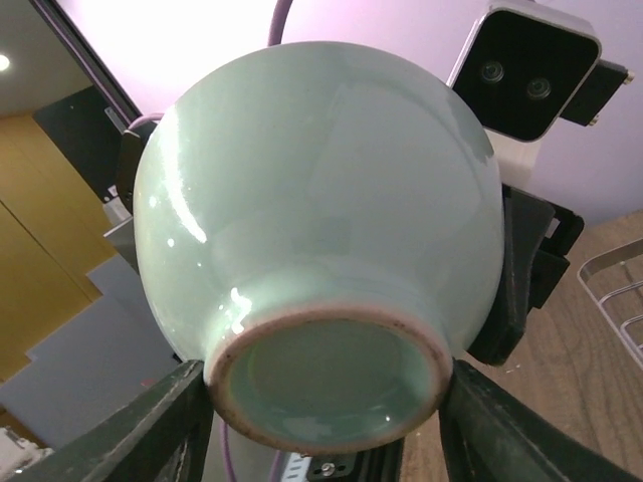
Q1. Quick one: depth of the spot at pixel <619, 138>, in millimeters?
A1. 555 mm

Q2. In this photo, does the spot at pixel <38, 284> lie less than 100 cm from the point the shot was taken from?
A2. no

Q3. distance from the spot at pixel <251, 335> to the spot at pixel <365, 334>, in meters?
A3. 0.024 m

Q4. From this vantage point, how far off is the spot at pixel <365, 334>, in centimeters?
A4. 8.2 cm

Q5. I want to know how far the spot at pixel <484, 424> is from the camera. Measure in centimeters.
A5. 7.2 cm

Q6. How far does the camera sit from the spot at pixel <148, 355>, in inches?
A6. 118.2 in

